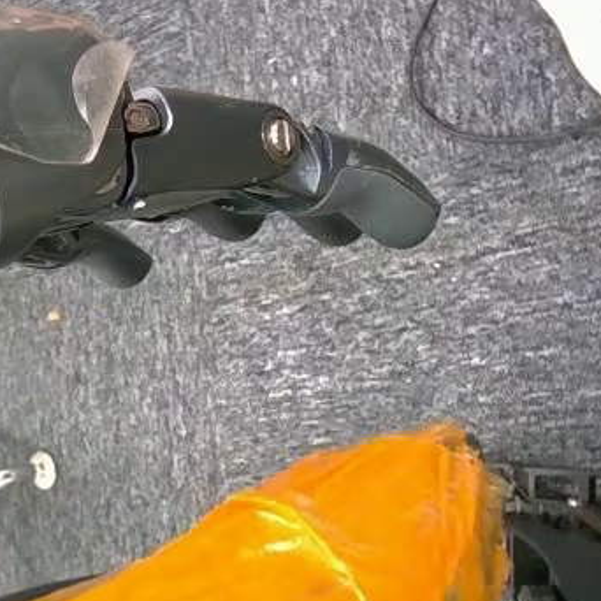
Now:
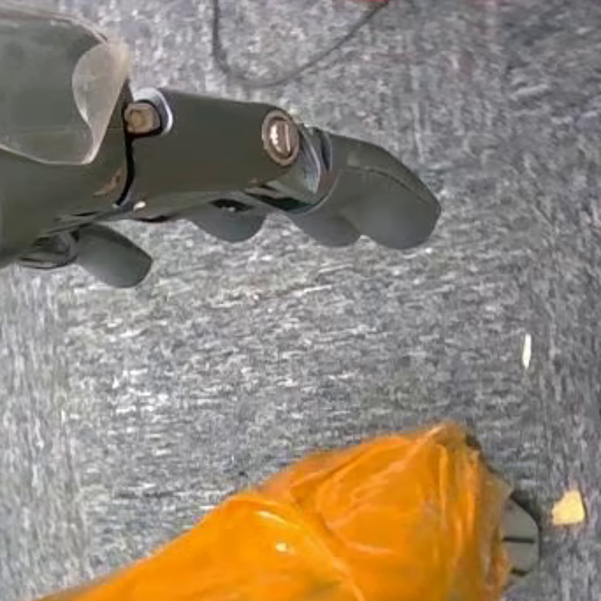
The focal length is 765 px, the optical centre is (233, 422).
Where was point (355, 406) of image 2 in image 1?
[559, 387]
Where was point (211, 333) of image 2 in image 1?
[382, 307]
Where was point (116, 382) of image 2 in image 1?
[270, 363]
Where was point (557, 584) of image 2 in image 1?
out of view
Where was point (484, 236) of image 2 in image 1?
out of view
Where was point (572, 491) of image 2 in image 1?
out of view
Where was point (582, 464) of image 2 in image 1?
out of view
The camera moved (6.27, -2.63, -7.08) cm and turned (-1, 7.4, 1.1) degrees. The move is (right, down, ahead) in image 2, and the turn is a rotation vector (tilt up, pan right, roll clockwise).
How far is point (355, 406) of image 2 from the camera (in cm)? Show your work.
Match in image 1: (559, 387)
Lens distortion: small
With the camera's turn undone = (559, 387) rotated by (1, -7.4, -1.1) degrees = (447, 370)
Parallax in x = 447 - 355 = 92 px
Pixels from centre = 447 - 233 = 214 px
Depth = (focal length · move right - pixels from centre · move ahead) / parallax = (765 · 6.27 - 214 · (-7.08)) / 92 = (4796.55 - (-1515.12)) / 92 = 6311.67 / 92 = 68.6 cm
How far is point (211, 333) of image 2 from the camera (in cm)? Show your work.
Match in image 1: (382, 307)
Lens distortion: small
With the camera's turn undone = (382, 307) rotated by (1, -7.4, -1.1) degrees = (279, 293)
Parallax in x = 279 - 211 = 68 px
Pixels from centre = 279 - 233 = 46 px
Depth = (focal length · move right - pixels from centre · move ahead) / parallax = (765 · 6.27 - 46 · (-7.08)) / 68 = (4796.55 - (-325.68)) / 68 = 5122.23 / 68 = 75.3 cm
